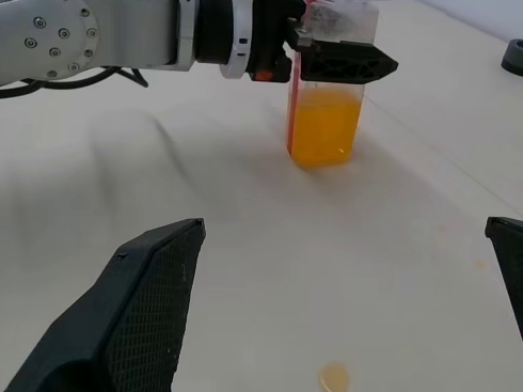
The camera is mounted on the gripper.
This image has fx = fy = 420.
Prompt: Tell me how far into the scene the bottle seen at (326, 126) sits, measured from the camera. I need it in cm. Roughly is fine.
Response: Approximately 34 centimeters

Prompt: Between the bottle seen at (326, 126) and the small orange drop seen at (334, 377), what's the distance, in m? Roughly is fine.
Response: Approximately 0.20 meters

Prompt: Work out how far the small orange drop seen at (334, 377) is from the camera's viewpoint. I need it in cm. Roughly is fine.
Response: Approximately 22 centimeters

